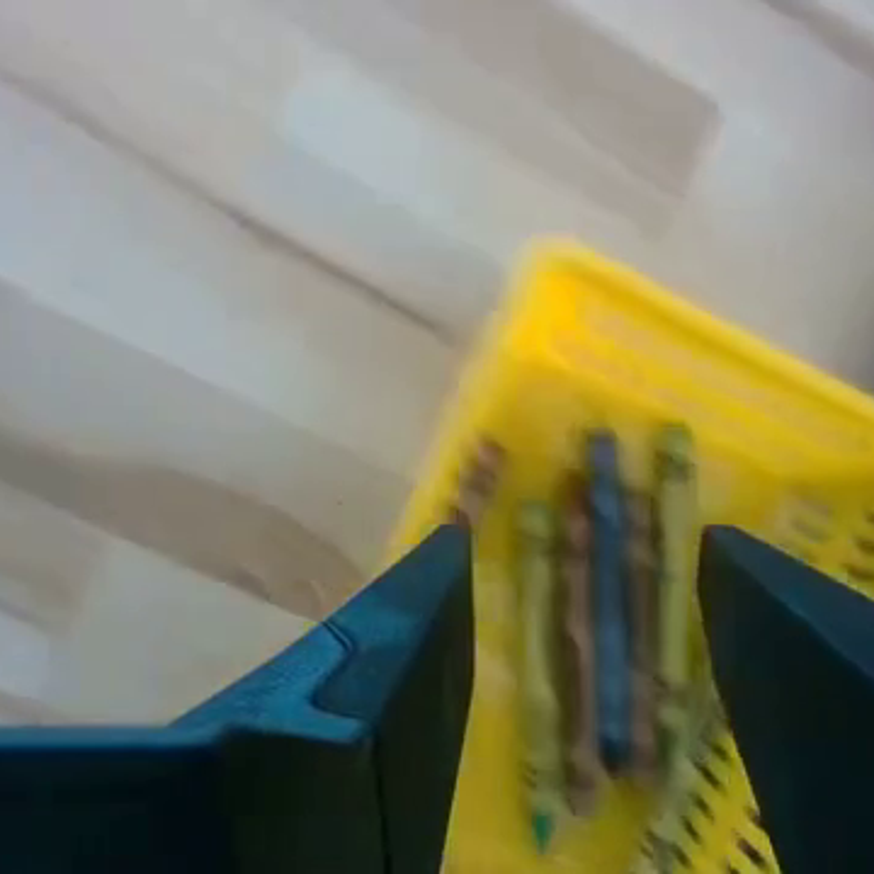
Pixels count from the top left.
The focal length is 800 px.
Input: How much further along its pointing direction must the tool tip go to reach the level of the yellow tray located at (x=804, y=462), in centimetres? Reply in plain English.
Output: The forward distance from the fingertips along the tool axis to the yellow tray located at (x=804, y=462) is 9.7 centimetres.
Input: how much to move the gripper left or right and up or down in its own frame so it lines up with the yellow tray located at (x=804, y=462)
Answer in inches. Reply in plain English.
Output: The in-plane displacement from the gripper axis to the yellow tray located at (x=804, y=462) amounts to 2.4 inches to the right and 0.9 inches down.
